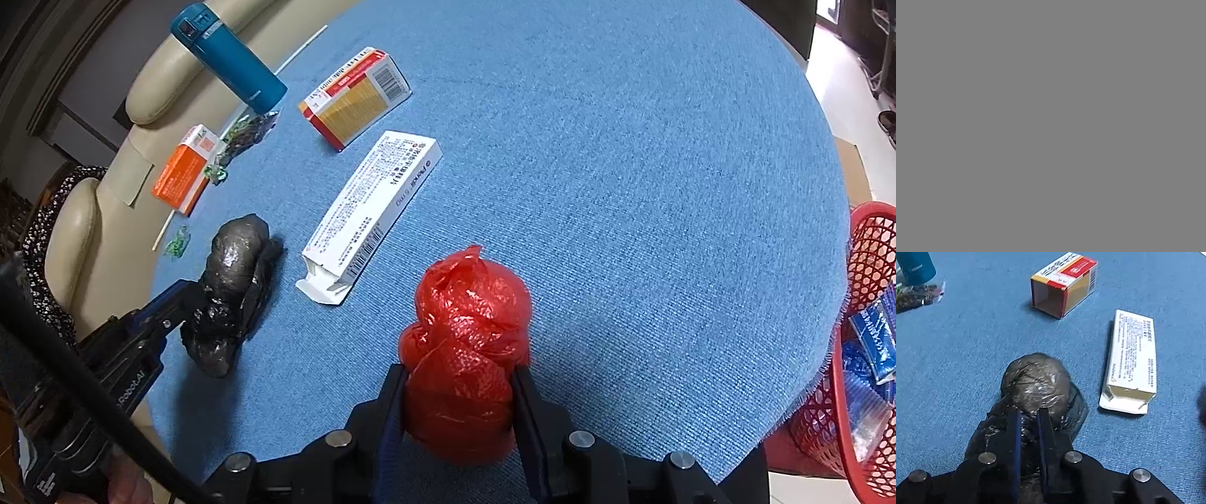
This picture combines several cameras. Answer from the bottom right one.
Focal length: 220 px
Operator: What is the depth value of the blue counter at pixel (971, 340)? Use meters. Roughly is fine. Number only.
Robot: 0.24
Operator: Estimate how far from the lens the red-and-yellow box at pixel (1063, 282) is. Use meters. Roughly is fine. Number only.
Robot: 0.22
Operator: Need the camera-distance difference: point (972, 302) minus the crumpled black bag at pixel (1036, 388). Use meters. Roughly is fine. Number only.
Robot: 0.14
